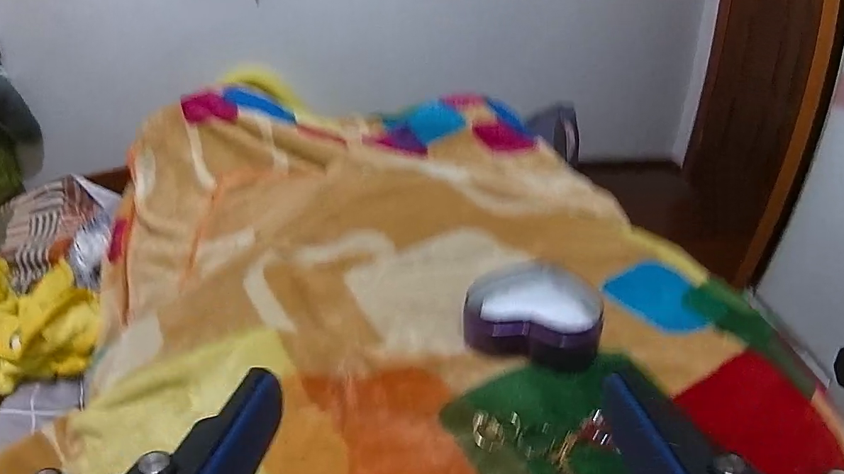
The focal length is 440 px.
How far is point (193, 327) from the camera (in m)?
0.315
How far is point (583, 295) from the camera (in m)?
0.321
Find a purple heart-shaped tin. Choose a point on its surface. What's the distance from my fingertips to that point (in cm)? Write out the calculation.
Where the fingertips would meet: pixel (442, 370), depth: about 13.1 cm
Purple heart-shaped tin: pixel (542, 312), depth: about 31.9 cm
Ahead = object depth - fingertip depth = 31.9 - 13.1 = 18.8 cm
Right of the fingertips: about 7.4 cm
Down from the fingertips: about 0.7 cm
Straight-line distance = sqrt(ahead^2 + right^2 + down^2) = sqrt(18.8^2 + 7.4^2 + 0.7^2) = 20.2 cm
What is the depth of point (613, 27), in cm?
163.8
